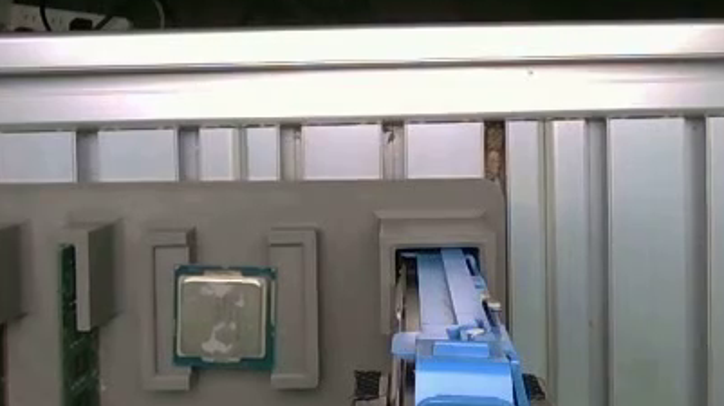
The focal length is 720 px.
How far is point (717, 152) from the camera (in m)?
0.284
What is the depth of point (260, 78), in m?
0.280
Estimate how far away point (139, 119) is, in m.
0.278
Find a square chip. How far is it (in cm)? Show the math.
Position in the image: (221, 302)
Edges: (224, 269), (224, 363)
Size in pixels = 363 - 269 = 94 px
Physical size ≈ 3.5 cm
Depth = focal length × physical size / size in pixels = 720 × 3.5 / 94 = 26.8 cm
